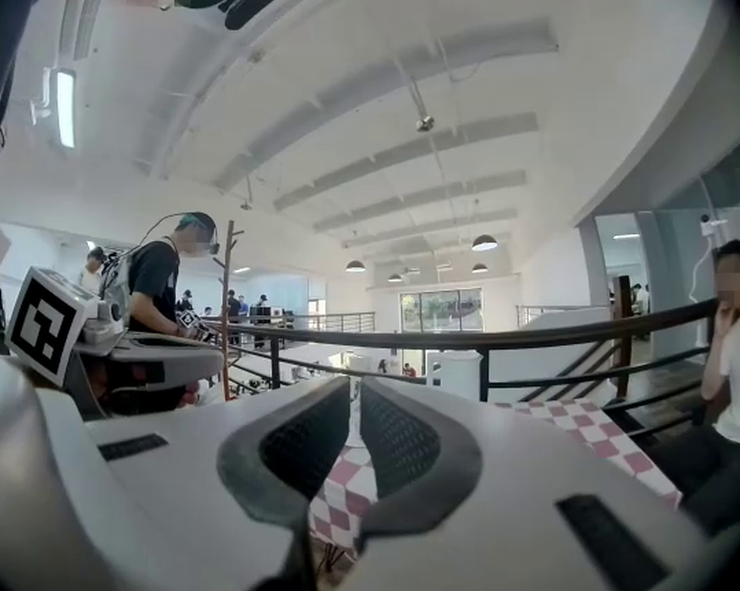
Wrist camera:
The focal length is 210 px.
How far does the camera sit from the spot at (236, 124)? Around 196.6 cm.
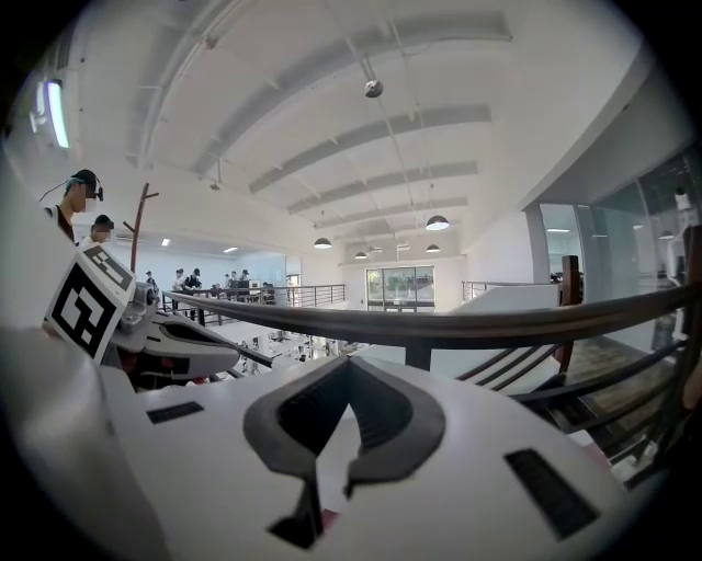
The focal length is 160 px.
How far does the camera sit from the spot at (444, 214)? Around 502.5 cm.
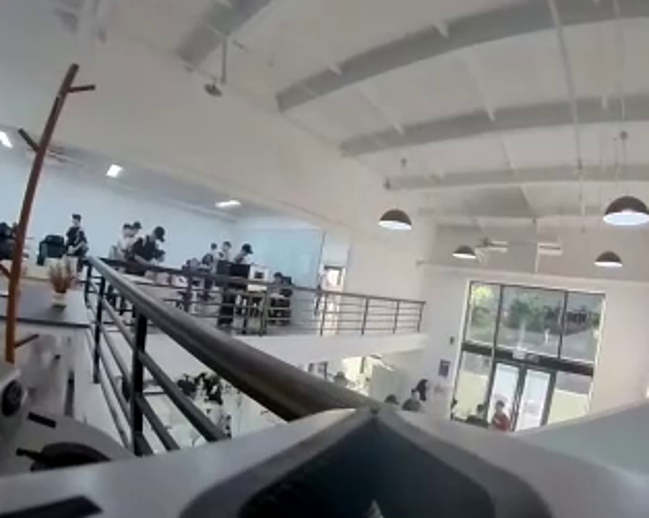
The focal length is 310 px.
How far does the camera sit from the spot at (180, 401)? Around 79.5 cm.
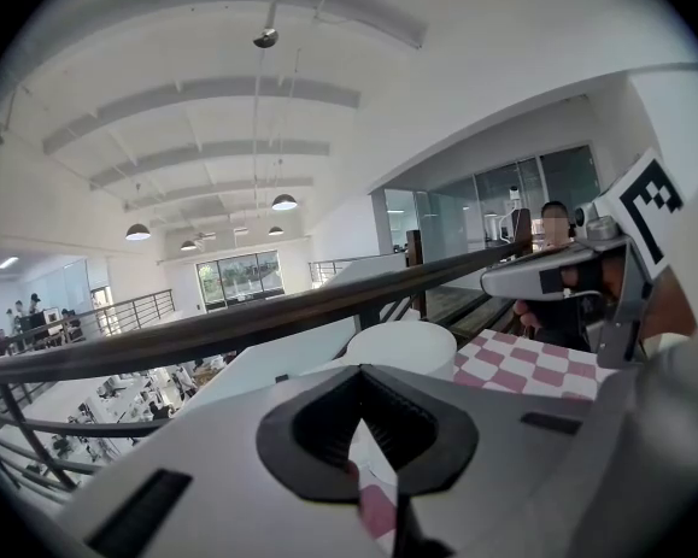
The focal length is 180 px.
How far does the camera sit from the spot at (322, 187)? Around 455.2 cm.
